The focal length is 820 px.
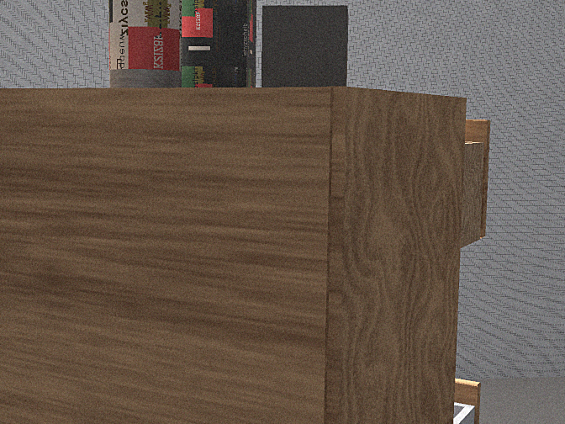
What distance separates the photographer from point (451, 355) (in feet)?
2.188

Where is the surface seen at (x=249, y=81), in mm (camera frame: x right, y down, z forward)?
(-27, -106, 666)

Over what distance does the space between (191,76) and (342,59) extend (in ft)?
0.500

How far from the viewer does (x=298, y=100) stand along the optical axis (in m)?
0.463

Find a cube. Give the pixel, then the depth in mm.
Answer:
(304,46), 547 mm

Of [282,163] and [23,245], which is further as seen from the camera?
[23,245]

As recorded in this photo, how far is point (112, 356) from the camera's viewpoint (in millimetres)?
548

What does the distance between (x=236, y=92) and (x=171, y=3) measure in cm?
13.6

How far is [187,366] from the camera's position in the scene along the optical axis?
51.9cm

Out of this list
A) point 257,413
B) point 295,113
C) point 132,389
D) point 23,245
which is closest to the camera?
point 295,113

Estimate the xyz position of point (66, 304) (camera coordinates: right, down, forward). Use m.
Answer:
(-0.149, 0.064, 0.564)

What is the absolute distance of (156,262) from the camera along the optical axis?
0.523 meters

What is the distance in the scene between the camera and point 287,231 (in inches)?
18.68

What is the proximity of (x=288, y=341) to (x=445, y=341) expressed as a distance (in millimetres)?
212

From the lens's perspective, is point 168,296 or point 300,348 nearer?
point 300,348

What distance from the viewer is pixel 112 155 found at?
53.2 centimetres

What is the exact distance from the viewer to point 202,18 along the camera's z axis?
0.643 metres

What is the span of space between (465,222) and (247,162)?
0.341m
